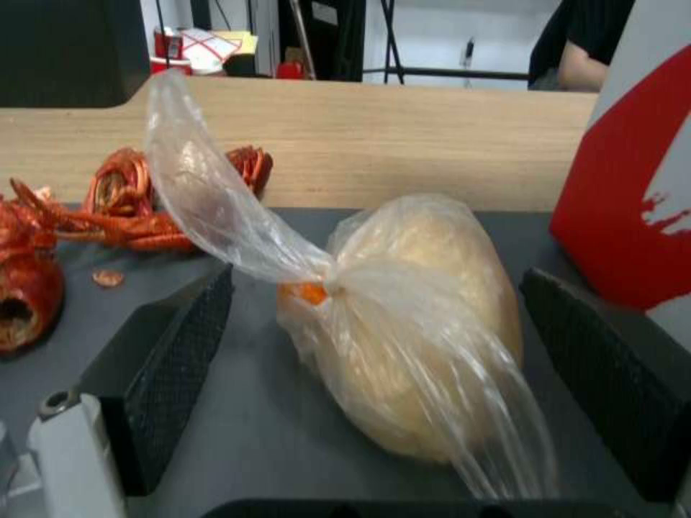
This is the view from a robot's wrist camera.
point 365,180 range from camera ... 30.9 centimetres
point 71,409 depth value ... 6.4 centimetres
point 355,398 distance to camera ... 12.5 centimetres
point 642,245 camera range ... 15.2 centimetres
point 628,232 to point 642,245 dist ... 1.0 centimetres
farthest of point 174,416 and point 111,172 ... point 111,172
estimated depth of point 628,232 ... 16.0 centimetres
